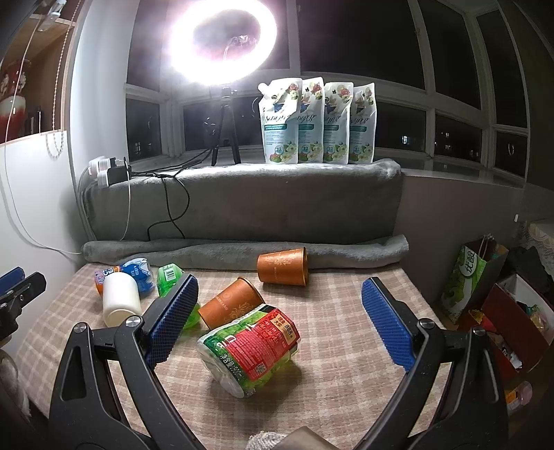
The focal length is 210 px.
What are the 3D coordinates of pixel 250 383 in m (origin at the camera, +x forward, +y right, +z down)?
(0.155, -0.026, 0.154)

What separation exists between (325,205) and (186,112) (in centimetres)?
107.0

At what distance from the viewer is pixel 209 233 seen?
447 millimetres

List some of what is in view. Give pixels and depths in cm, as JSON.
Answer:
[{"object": "toppled red-and-green cup", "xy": [249, 349], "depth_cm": 17.4}]

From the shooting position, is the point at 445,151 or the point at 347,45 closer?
the point at 347,45

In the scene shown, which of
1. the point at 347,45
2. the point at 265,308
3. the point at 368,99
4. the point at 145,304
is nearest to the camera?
the point at 265,308

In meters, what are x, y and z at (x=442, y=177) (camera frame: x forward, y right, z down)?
(0.403, 0.406, -0.103)

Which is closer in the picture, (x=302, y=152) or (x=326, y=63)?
(x=302, y=152)

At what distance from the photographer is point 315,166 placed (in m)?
0.41

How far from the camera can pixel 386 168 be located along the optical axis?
40.6 cm

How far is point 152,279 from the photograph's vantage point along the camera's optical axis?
35.0 centimetres

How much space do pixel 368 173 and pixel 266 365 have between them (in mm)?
382

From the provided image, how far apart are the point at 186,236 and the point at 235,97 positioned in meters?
0.91

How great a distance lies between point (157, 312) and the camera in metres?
0.08

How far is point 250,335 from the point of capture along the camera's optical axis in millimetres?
188

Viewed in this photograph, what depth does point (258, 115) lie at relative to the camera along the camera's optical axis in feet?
3.56

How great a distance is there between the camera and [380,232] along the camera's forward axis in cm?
44.5

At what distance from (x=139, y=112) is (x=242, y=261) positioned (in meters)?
0.93
